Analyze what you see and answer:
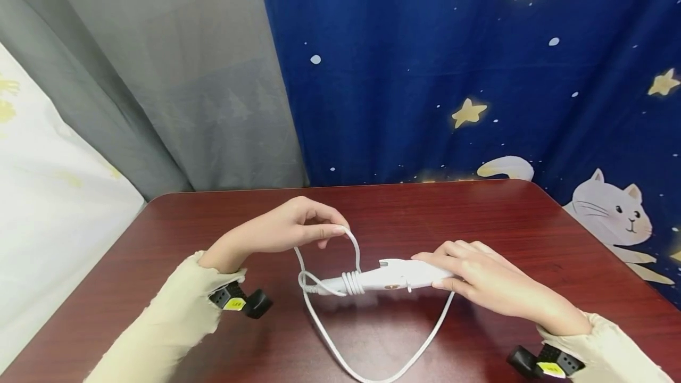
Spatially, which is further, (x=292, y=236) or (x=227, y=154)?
(x=227, y=154)

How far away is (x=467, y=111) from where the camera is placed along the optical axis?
0.536m

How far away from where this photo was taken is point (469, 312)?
39.6 centimetres

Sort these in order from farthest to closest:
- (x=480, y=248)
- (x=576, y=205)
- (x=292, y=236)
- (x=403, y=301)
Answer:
1. (x=576, y=205)
2. (x=403, y=301)
3. (x=480, y=248)
4. (x=292, y=236)

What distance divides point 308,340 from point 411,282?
18.6cm

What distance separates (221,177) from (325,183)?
0.263 metres

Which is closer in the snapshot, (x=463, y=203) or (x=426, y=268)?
(x=426, y=268)

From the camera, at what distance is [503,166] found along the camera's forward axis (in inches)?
25.61

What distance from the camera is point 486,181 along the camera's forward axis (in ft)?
2.244

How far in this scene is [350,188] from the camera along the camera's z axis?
0.658 metres

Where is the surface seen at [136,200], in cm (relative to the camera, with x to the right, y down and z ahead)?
(-52.4, 2.5, 62.8)

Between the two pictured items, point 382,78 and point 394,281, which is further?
point 382,78

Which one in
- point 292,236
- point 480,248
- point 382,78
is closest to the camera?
point 292,236

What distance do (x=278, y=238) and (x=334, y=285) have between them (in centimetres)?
13.4

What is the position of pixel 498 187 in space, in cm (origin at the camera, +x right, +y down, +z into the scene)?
(40.3, -1.0, 66.7)

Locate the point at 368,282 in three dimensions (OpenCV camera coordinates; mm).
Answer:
(30, 140, 346)

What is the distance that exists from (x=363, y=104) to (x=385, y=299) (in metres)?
0.409

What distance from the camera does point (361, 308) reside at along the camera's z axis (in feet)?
1.333

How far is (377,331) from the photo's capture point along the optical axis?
1.242ft

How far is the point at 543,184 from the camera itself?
2.167 feet

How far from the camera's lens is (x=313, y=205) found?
280mm

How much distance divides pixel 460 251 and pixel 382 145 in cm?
33.7

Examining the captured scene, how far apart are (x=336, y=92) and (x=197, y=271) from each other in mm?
411
